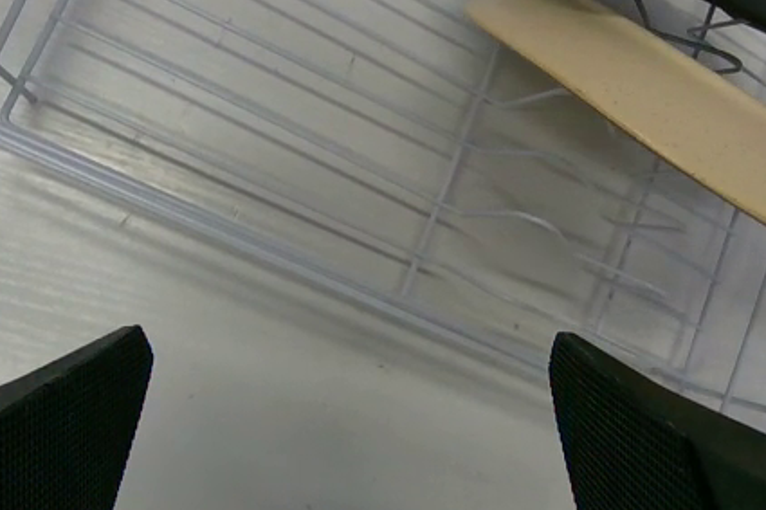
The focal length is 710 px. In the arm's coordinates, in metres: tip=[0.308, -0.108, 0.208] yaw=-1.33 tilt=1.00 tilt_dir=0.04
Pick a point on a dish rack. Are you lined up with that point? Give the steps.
Dish rack: at (209, 26)
Spot straight below the gripper: (242, 328)
Offset right in the picture ≈ -0.020 m
Offset up in the picture ≈ 0.142 m
Picture right, in the arm's axes = (cos(yaw), sin(yaw)) = (cos(-1.33), sin(-1.33)) = (0.238, -0.971)
Picture up, in the arm's axes = (-sin(yaw), cos(yaw)) = (0.971, 0.238)
Move = offset right * picture right + offset up * picture up = -0.020 * (0.238, -0.971) + 0.142 * (0.971, 0.238) = (0.133, 0.053) m
Target = tip + move = (0.308, -0.108) + (0.133, 0.053) = (0.441, -0.055) m
Distance to move = sqrt(0.133^2 + 0.053^2) = 0.143 m
Lined up (within 0.02 m)? 0.143 >= 0.02, so no
